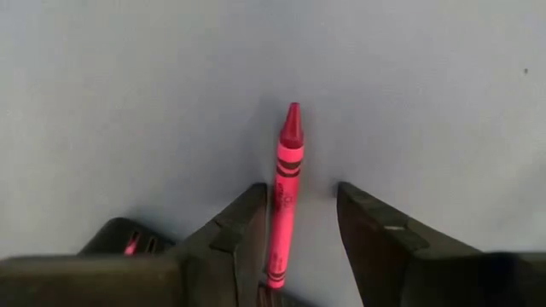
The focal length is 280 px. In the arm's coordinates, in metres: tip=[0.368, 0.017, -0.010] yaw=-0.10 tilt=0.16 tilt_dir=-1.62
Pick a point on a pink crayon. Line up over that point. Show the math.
Pink crayon: pixel (286, 196)
Spot straight below the gripper: (299, 200)
Error right in the image ≈ -0.006 m
Error up in the image ≈ 0.009 m
Image right, in the arm's axes = (cos(yaw), sin(yaw)) = (cos(-0.10), sin(-0.10)) = (0.995, -0.100)
Image up, in the arm's axes = (-sin(yaw), cos(yaw)) = (0.100, 0.995)
Move = error right · image right + error up · image up = -0.006 · (0.995, -0.100) + 0.009 · (0.100, 0.995) = (-0.005, 0.010) m
Target = tip + move = (0.368, 0.017) + (-0.005, 0.010) = (0.363, 0.027) m
Distance to move = √((-0.005)² + 0.010²) = 0.011 m
Lined up before moving (within 0.02 m)? 0.011 < 0.02, so yes
